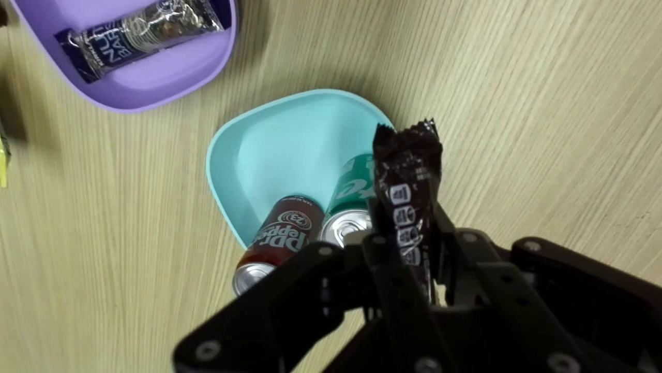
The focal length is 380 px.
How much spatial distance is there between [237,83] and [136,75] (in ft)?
0.319

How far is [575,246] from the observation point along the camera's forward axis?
13.81 inches

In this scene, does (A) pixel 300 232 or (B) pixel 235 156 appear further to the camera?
(B) pixel 235 156

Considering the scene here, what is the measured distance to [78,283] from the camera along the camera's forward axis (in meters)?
0.502

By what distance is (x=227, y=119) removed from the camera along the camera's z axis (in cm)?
35.6

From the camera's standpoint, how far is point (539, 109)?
0.995 ft

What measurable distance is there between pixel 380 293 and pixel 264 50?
27.8 cm

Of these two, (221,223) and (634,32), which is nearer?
(634,32)

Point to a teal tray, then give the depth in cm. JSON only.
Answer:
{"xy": [289, 134], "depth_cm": 34.9}

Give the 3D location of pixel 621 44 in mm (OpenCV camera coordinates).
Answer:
(208, -99, 274)

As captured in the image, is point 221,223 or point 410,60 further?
point 221,223

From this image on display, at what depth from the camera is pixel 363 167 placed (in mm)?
309

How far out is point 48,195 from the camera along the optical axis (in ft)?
1.444

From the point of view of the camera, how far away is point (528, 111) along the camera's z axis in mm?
305

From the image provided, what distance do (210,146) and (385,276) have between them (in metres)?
0.275

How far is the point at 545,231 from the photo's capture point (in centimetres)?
35.0

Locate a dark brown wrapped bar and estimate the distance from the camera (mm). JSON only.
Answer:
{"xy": [408, 166], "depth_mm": 141}

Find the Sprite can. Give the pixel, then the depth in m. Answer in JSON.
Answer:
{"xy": [357, 182], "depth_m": 0.286}

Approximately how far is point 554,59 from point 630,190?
0.134 m

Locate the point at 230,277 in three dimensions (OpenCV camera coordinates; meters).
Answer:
(-0.123, 0.113, 0.447)
